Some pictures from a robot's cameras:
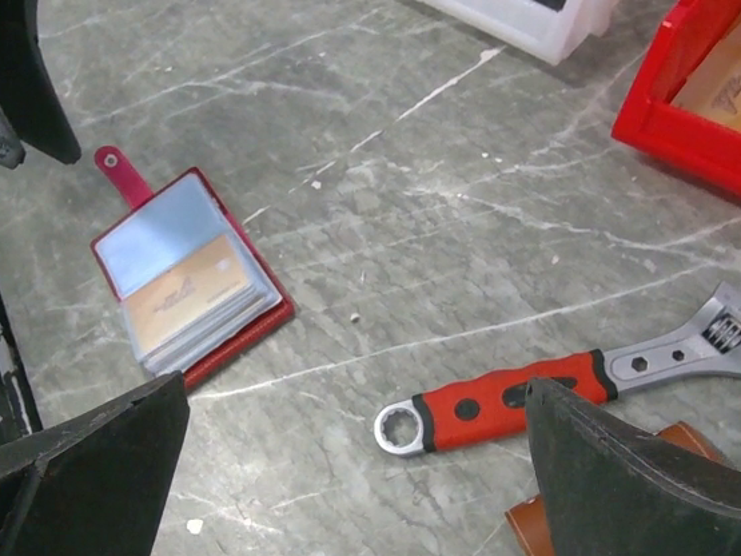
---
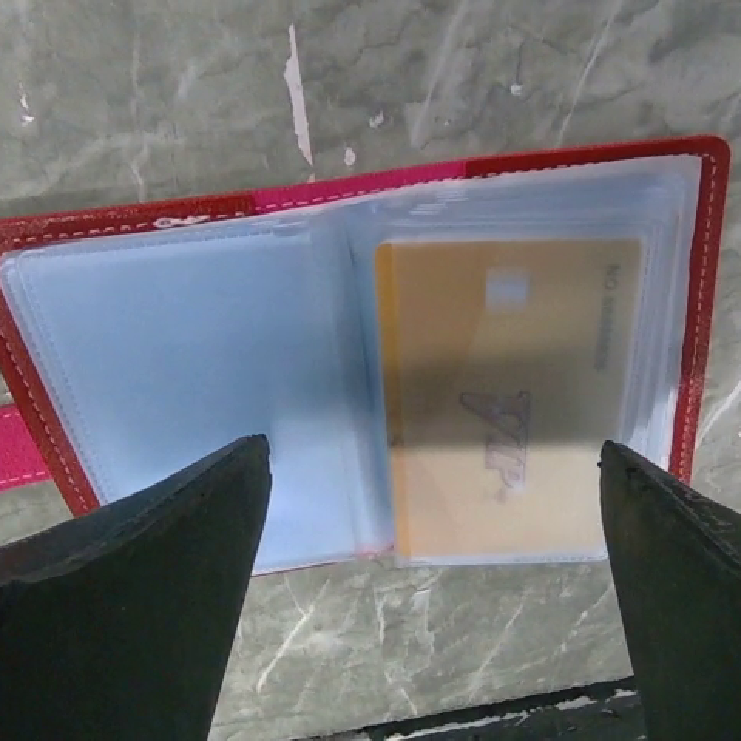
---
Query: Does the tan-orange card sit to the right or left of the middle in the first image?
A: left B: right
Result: A
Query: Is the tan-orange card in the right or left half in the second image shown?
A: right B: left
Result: A
